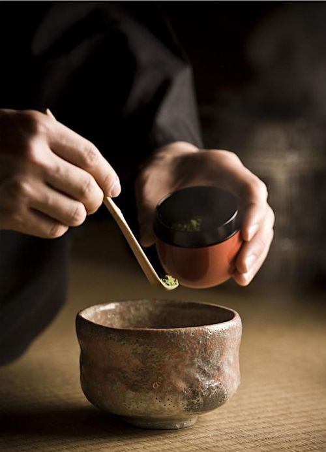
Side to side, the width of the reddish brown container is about 2.6 in.
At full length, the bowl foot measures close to 2.1 in.
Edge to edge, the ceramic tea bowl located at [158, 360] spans 4.4 in.
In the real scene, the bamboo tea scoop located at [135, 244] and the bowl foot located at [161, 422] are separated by 5.3 in, point to point.
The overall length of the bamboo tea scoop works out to 6.4 in.
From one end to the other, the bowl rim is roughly 4.7 in.
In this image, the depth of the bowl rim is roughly 31.0 in.
